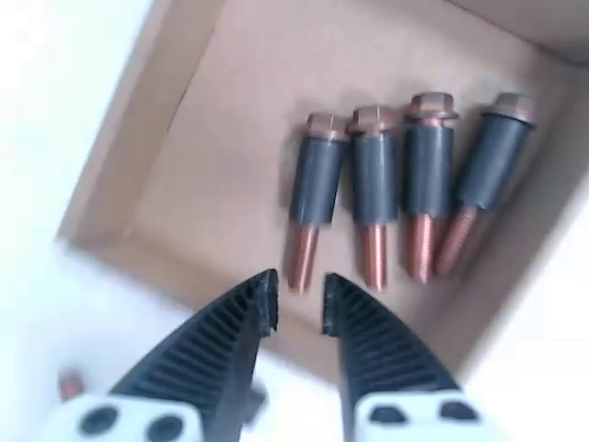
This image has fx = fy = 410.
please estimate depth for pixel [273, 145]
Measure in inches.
7.1in
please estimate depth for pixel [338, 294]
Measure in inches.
4.8in
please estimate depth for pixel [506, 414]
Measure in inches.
7.6in
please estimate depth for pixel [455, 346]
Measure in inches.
6.6in
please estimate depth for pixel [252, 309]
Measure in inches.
4.7in
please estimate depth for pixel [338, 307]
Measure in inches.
4.6in
